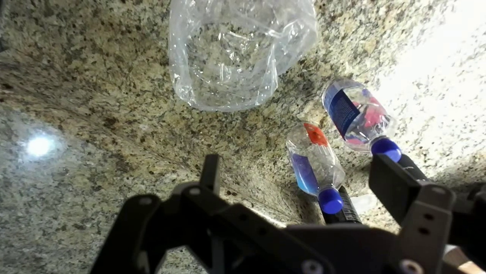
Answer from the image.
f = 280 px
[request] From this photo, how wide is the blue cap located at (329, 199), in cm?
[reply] roughly 3.0 centimetres
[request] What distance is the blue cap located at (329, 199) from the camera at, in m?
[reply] Estimated at 0.380 metres.
